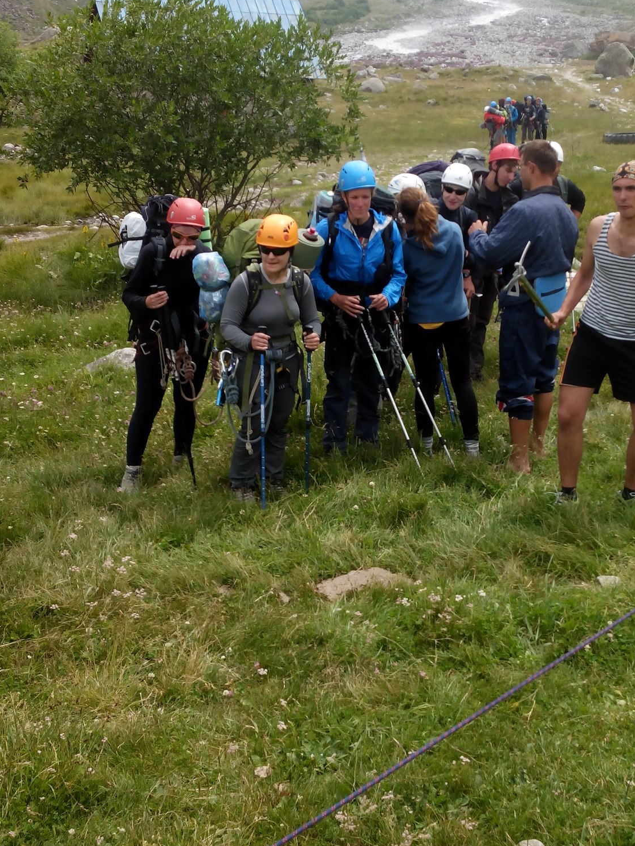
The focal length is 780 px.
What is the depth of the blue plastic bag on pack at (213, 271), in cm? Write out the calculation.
Opposite edges: (211, 251), (211, 291)
Physical span ≈ 29.8 cm
Span in the image = 291 - 251 = 40 px
Distance from the camera = focal length * physical span / span in the image = 780 * 29.8 / 40 = 581.1 cm
